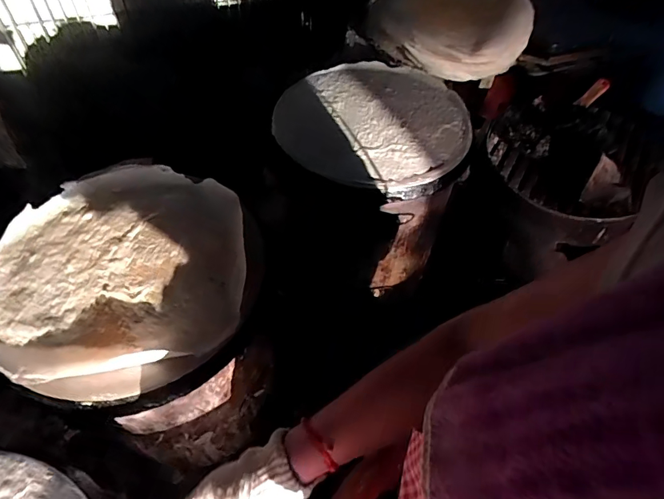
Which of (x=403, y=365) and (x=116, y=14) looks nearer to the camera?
(x=403, y=365)

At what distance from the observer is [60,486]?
467 mm

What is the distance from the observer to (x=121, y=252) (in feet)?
2.130

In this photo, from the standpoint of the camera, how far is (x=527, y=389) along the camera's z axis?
22.0cm

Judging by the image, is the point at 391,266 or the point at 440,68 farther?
the point at 440,68

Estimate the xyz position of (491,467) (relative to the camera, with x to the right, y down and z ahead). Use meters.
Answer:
(0.082, 0.112, 0.225)

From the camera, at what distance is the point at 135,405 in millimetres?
538

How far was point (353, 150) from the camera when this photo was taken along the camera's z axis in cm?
85.4

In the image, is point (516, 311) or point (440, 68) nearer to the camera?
point (516, 311)

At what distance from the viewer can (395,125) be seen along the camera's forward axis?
90.7cm

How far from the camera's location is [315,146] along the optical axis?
82.8 cm

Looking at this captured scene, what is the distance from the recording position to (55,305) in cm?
59.7

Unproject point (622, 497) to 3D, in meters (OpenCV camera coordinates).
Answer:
(0.119, 0.102, 0.179)

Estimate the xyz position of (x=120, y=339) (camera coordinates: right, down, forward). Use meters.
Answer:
(-0.276, 0.117, 0.567)

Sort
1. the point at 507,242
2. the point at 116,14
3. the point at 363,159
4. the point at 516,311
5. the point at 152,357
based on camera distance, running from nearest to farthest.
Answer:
the point at 516,311, the point at 152,357, the point at 363,159, the point at 507,242, the point at 116,14

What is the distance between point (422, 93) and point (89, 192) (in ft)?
2.435

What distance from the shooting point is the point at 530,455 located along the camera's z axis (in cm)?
20.8

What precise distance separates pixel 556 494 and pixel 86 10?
2045 mm

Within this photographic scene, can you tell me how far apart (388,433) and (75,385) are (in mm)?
390

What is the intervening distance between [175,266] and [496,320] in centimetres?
45.2

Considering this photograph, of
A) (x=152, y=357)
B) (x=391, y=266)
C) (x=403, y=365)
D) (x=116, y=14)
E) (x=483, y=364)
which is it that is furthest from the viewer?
(x=116, y=14)

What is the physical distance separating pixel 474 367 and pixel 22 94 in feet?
6.949

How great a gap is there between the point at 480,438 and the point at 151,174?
692 millimetres
